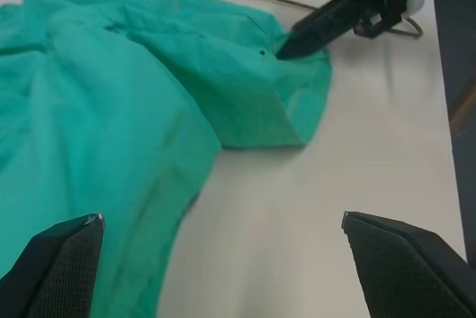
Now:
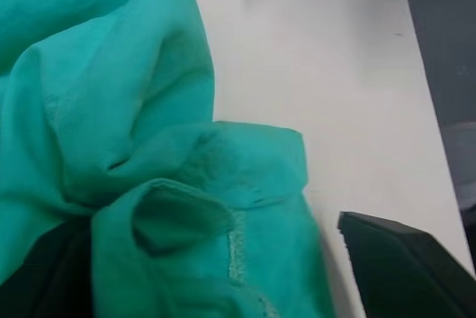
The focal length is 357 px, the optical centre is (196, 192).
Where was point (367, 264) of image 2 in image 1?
on the gripper
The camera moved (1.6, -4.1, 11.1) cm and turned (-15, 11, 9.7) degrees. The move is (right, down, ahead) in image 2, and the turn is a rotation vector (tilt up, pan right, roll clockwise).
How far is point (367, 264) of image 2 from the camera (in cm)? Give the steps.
In image 1: it moves with the camera, so can't triangulate
Depth ≈ 8.6 cm
